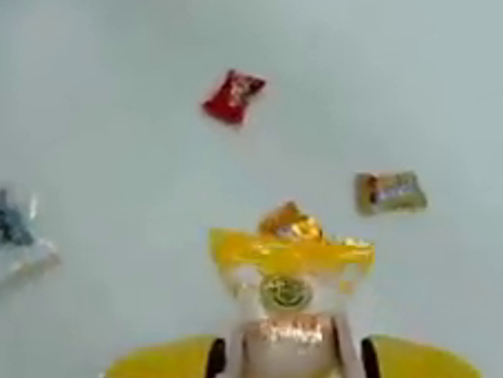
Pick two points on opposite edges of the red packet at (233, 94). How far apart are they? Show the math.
Physical span ≈ 4.0 cm
Endpoints: (218, 121), (246, 73)
Span in pixels = √((246 - 218)² + (121 - 73)²) = 56 px
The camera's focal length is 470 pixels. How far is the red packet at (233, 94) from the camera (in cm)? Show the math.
Depth = focal length × physical span / span in pixels = 470 × 4.0 / 56 = 33.6 cm
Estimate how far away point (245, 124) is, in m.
0.320
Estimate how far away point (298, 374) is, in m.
0.116
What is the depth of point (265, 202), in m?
0.282
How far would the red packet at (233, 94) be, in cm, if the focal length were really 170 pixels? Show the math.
Depth = focal length × physical span / span in pixels = 170 × 4.0 / 56 = 12.1 cm
